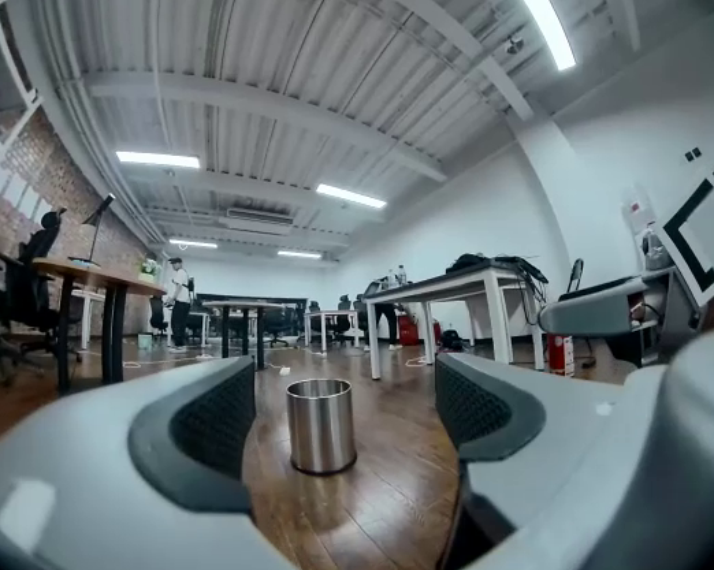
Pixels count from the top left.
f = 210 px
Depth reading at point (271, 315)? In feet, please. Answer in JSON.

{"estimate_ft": 16.0}

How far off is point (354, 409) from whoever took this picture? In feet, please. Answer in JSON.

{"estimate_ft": 3.8}

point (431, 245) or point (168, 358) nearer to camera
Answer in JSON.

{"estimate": "point (168, 358)"}

